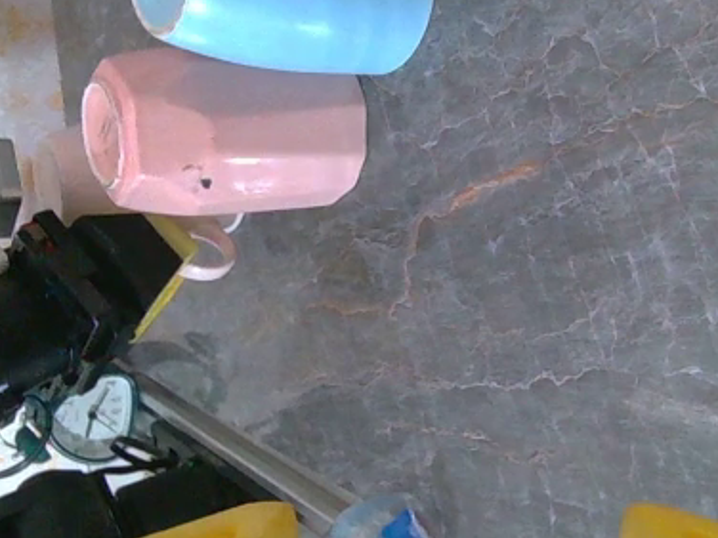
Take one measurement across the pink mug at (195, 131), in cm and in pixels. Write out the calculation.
Real span ≈ 12.7 cm
Opposite edges: (83, 131), (365, 131)
Apparent span = 365 - 83 = 282 px
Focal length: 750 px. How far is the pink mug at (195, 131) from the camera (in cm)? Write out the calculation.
Depth = focal length · real span / apparent span = 750 · 12.7 / 282 = 33.8 cm
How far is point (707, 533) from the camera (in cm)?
8.1
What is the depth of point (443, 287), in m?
0.34
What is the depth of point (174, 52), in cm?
32.2
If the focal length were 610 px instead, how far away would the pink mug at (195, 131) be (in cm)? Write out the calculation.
Depth = focal length · real span / apparent span = 610 · 12.7 / 282 = 27.5 cm
